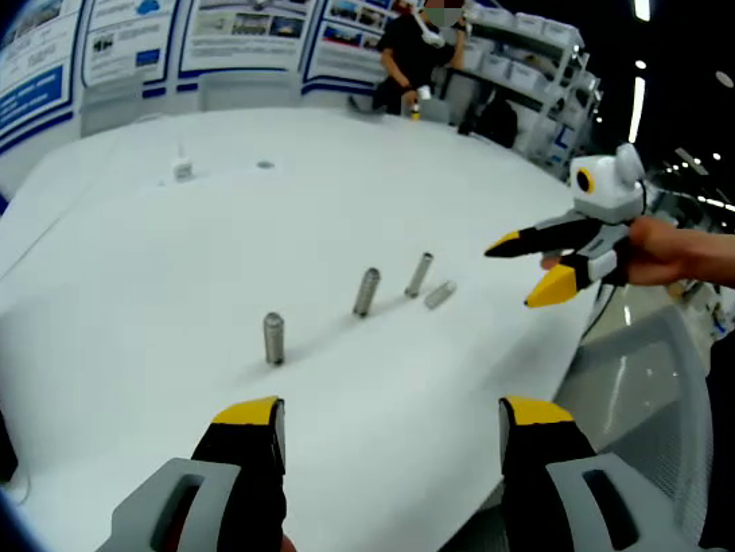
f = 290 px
Distance, pixel (290, 298) to the loose spring at (442, 295) in inches? Digits only. -> 6.9
What's the camera depth reading for the loose spring at (442, 295) in inches? Digits only. -> 13.1
Along the viewing direction, how far away is pixel (459, 98) in inches? Digits only. -> 107.1
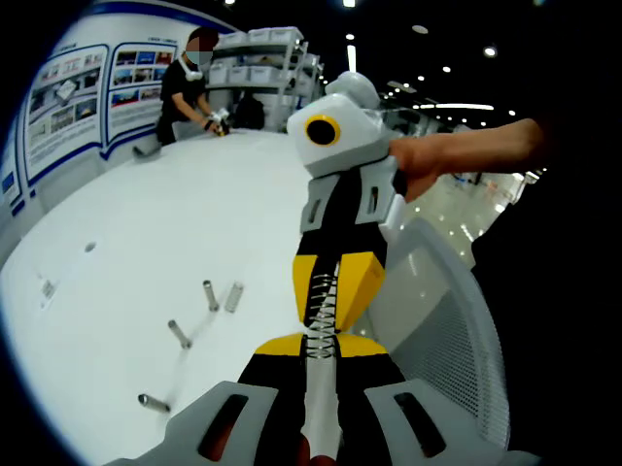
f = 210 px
Distance, pixel (314, 156) to the spring at (319, 309) in inches? Digits only. -> 4.7
What's the camera depth reading for the spring at (319, 309) in inches? Digits only. -> 4.8
Along the viewing direction, how far away is pixel (314, 156) in inches? Digits only. -> 6.4
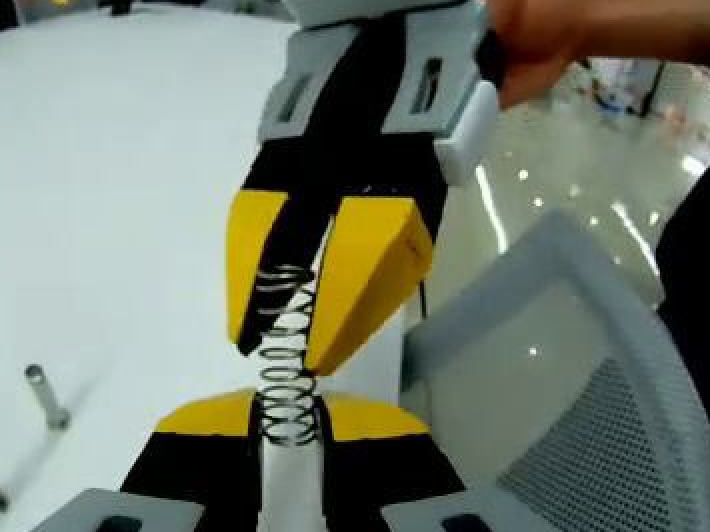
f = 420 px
Distance, pixel (627, 327) to pixel (387, 423) in inches? Digits only. -> 7.3
What's the camera depth reading for pixel (627, 327) in inches? Digits only. -> 8.2
Along the viewing direction, how far away is pixel (585, 471) in inches? Digits only. -> 7.7
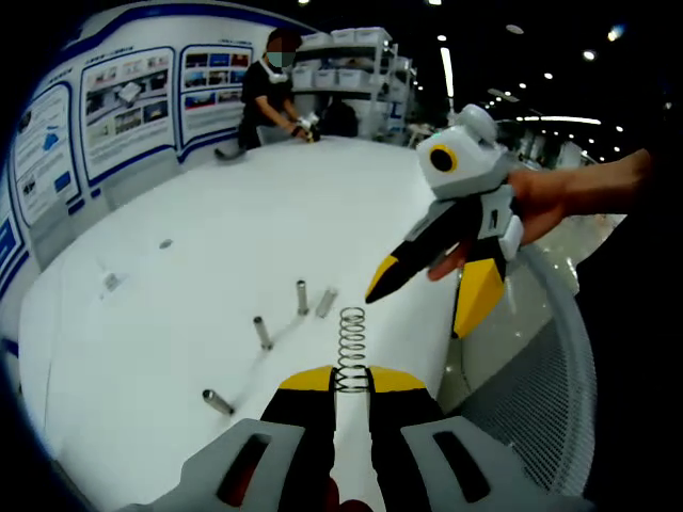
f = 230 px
Distance, pixel (368, 130) to pixel (220, 130) in inches? Digits only. -> 64.6
What's the camera depth reading for pixel (376, 179) in inches? Digits only. -> 31.8
Along the viewing direction, how far away is pixel (368, 130) in inches? Digits only. -> 85.4
